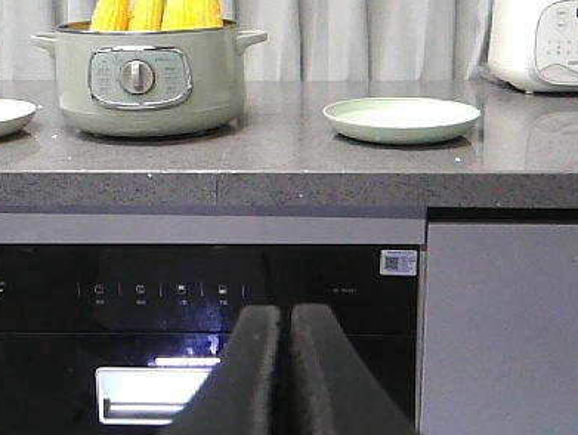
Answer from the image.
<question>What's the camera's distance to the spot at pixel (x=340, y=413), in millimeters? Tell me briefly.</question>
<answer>The camera sees the spot at pixel (x=340, y=413) at a depth of 85 millimeters.</answer>
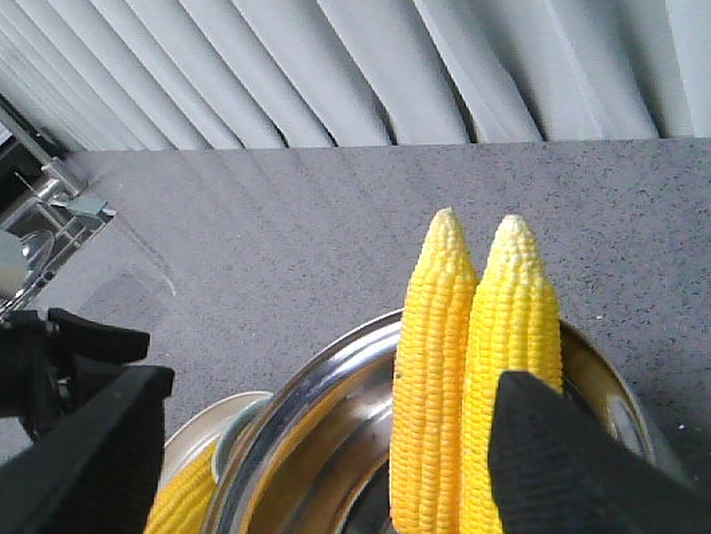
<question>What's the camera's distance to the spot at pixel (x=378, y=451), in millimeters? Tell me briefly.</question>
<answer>The camera sees the spot at pixel (x=378, y=451) at a depth of 423 millimeters.</answer>
